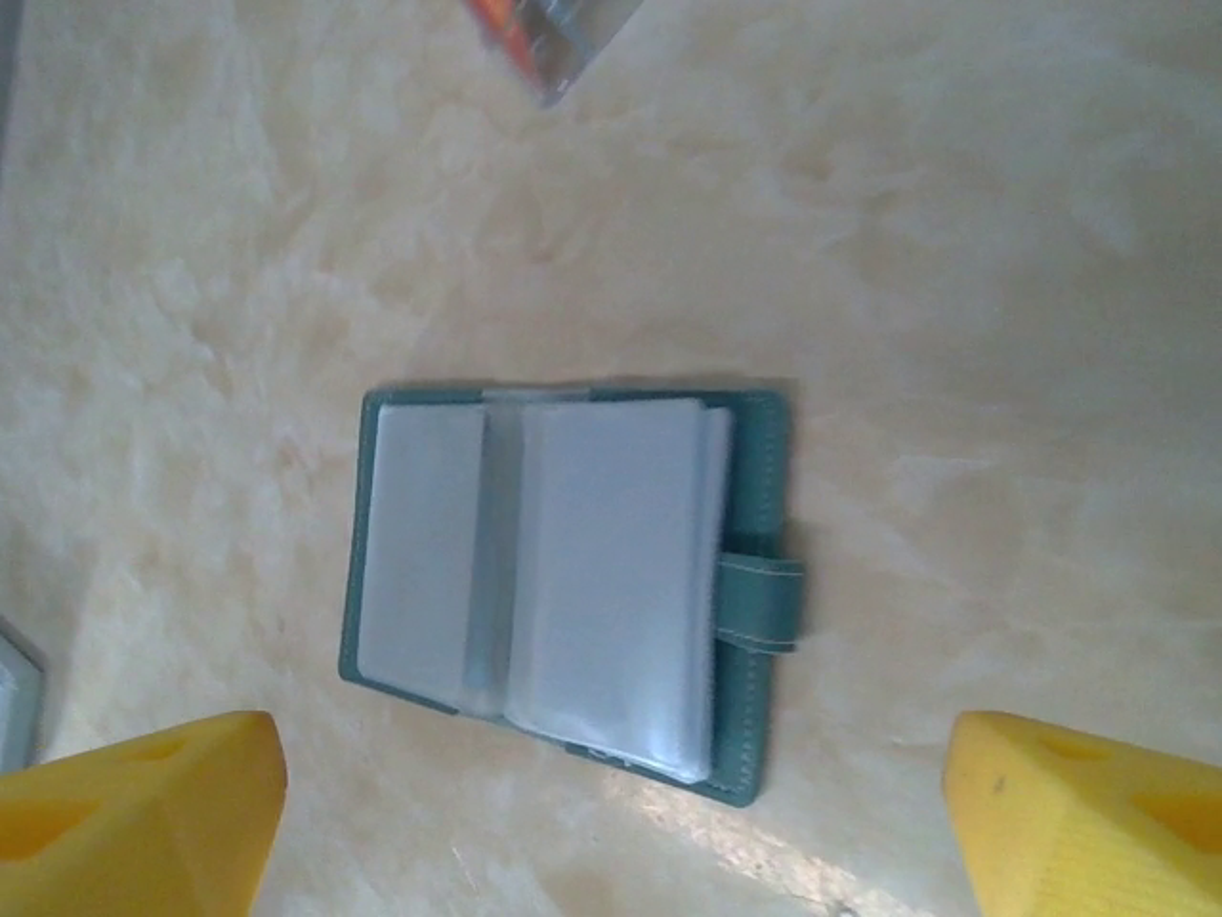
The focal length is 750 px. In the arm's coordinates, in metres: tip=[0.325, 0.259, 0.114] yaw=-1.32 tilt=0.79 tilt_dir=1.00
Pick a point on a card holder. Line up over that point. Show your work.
Card holder: at (575, 595)
Spot straight below the gripper: (858, 651)
Offset right in the picture ≈ -0.073 m
Offset up in the picture ≈ 0.012 m
Picture right, in the arm's axes = (cos(yaw), sin(yaw)) = (cos(-1.32), sin(-1.32)) = (0.248, -0.969)
Picture up, in the arm's axes = (-sin(yaw), cos(yaw)) = (0.969, 0.248)
Move = offset right · picture right + offset up · picture up = -0.073 · (0.248, -0.969) + 0.012 · (0.969, 0.248) = (-0.006, 0.074) m
Target = tip + move = (0.325, 0.259) + (-0.006, 0.074) = (0.319, 0.333) m
Distance to move = √((-0.006)² + 0.074²) = 0.074 m
Lined up to begin with (within 0.02 m)? 0.074 ≥ 0.02, so no
